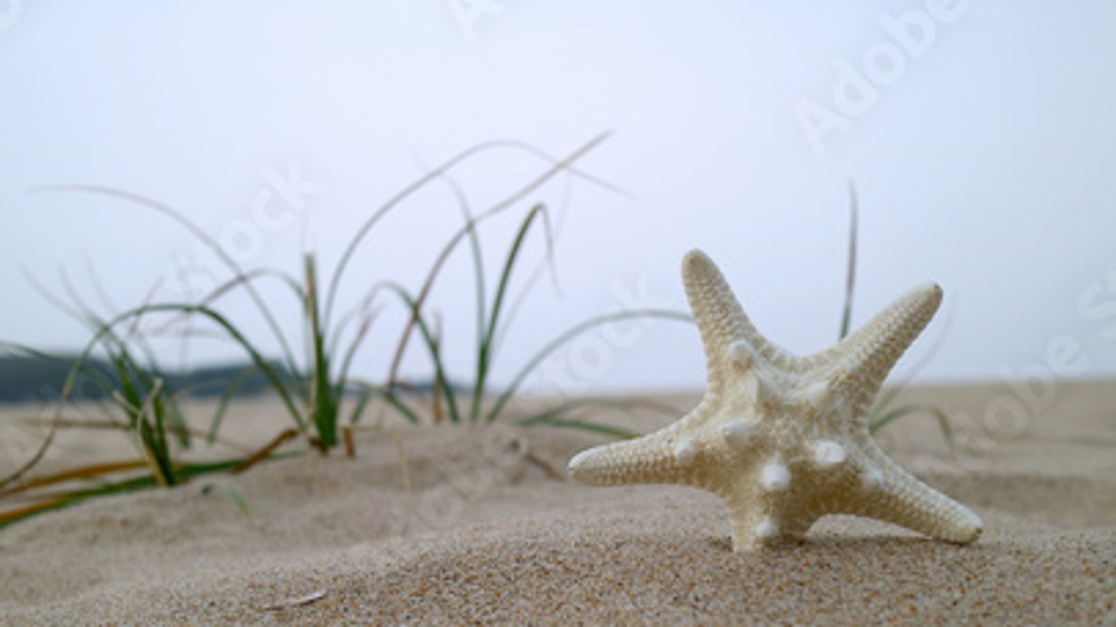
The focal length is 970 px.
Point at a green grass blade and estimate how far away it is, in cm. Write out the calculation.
Position in the image: (575, 334)
Edge pixels: (485, 419), (688, 314)
Apparent span = sqrt((688 - 485)^2 + (419 - 314)^2) = 229 px
Actual span ≈ 8.9 cm
Distance from the camera = focal length * actual span / apparent span = 970 * 8.9 / 229 = 37.7 cm
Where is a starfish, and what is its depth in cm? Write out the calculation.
Position in the image: (784, 427)
Edge pixels: (581, 455), (977, 521)
Apparent span = sqrt((977 - 581)^2 + (521 - 455)^2) = 401 px
Actual span ≈ 8.0 cm
Distance from the camera = focal length * actual span / apparent span = 970 * 8.0 / 401 = 19.4 cm
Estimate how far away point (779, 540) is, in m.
0.198
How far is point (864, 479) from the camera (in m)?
0.188
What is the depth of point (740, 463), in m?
0.192
